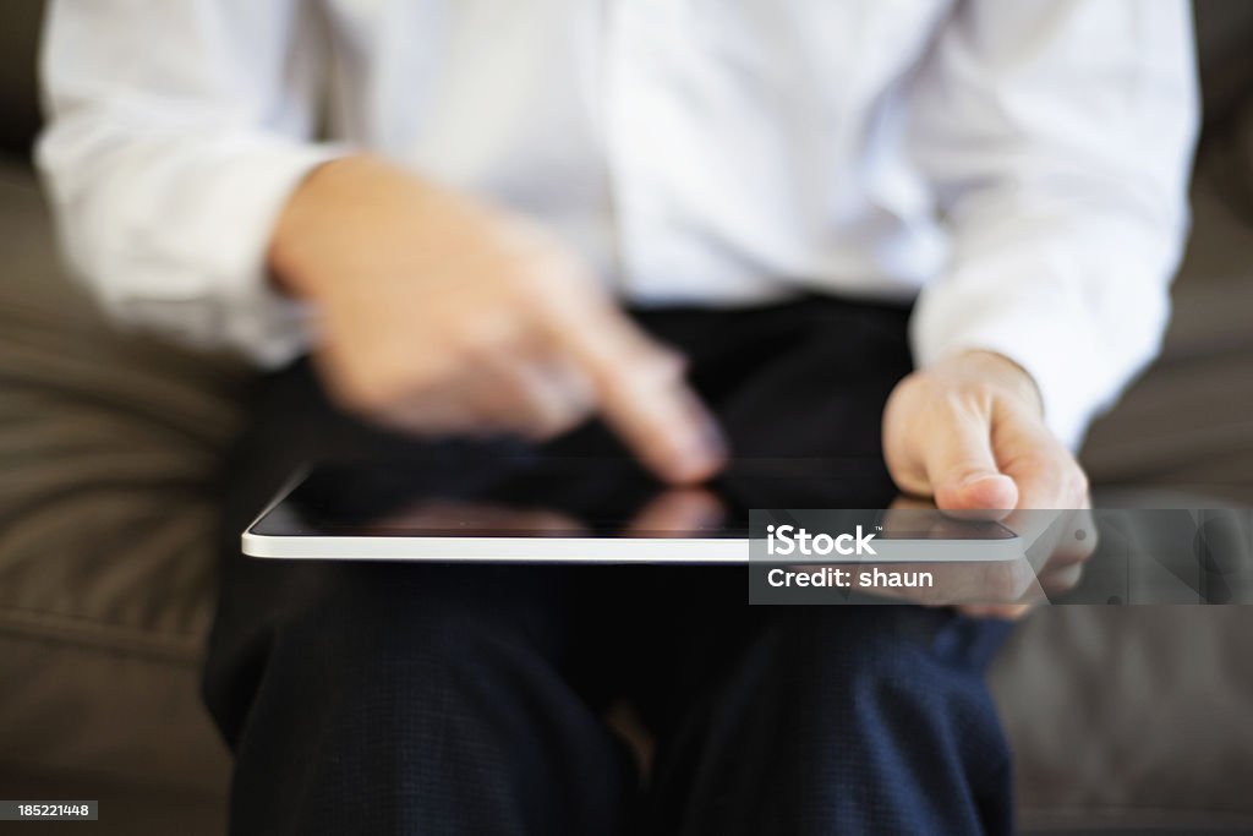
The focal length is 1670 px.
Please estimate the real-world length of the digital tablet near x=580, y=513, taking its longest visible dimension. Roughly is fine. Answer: 232 millimeters
